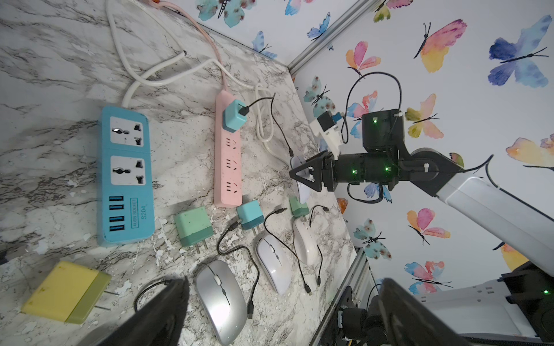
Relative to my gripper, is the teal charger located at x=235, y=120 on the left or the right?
From the hand's current position, the teal charger located at x=235, y=120 is to the left.
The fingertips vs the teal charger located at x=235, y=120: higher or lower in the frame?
In the frame, the fingertips appear lower than the teal charger located at x=235, y=120.
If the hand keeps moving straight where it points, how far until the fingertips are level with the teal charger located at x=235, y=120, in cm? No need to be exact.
Along the tool axis, the teal charger located at x=235, y=120 sits beyond the tool tip by 30 cm.
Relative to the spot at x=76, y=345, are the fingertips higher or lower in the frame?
In the frame, the fingertips appear higher than the spot at x=76, y=345.
